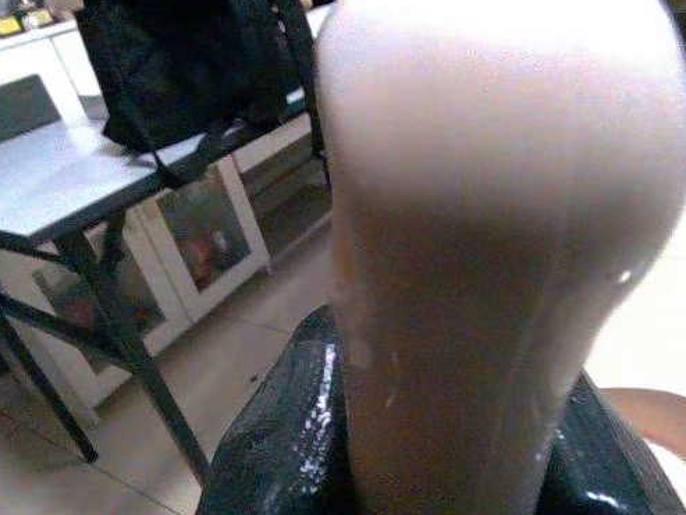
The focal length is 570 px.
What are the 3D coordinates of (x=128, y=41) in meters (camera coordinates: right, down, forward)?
(-0.252, -0.255, 0.687)

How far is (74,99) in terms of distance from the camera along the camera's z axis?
1.230 metres

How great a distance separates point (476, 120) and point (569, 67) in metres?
0.011

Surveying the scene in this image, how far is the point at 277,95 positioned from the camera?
0.703m

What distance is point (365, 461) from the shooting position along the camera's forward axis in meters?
0.056

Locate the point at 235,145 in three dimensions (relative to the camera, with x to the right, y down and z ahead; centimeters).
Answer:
(-13.6, -14.3, 74.0)

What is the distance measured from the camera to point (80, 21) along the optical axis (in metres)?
0.710

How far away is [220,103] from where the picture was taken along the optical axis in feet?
2.371

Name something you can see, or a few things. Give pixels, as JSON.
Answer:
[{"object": "broom handle", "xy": [505, 217]}]

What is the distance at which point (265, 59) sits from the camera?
2.206 feet

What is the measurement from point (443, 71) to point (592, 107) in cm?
1.5

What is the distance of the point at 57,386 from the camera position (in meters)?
1.268

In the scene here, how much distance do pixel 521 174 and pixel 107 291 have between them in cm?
68.8

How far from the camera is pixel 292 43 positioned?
0.692 m

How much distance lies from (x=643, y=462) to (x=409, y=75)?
48 millimetres
